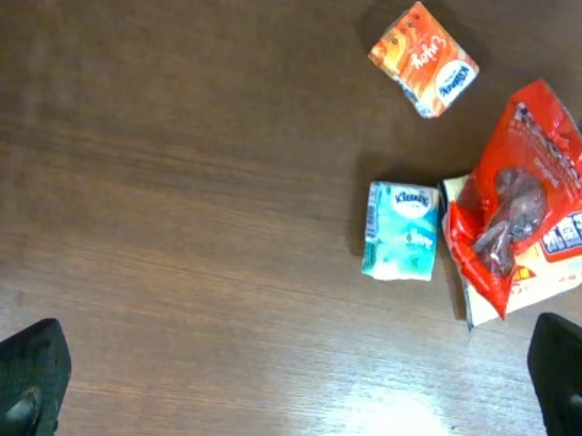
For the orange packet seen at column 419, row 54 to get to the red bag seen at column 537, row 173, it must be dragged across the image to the right.
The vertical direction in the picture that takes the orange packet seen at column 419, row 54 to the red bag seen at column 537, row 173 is down.
